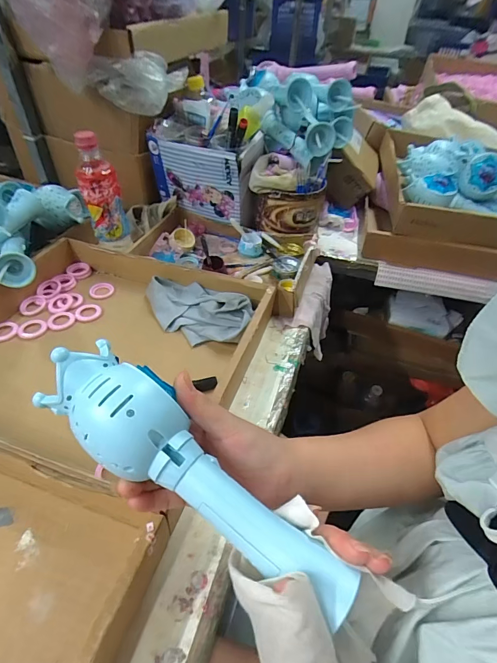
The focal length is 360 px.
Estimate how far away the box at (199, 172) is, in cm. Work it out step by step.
Endpoints: (148, 134), (239, 222)
True size ≈ 23.1 cm
Size in pixels = √((239 - 148)² + (222 - 134)²) = 127 px
Depth = focal length · true size / size in pixels = 360 · 23.1 / 127 = 65.5 cm
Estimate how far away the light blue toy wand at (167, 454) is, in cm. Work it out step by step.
Endpoints: (51, 359), (356, 596)
True size ≈ 24.6 cm
Size in pixels = √((356 - 51)² + (596 - 359)²) = 386 px
Depth = focal length · true size / size in pixels = 360 · 24.6 / 386 = 22.9 cm
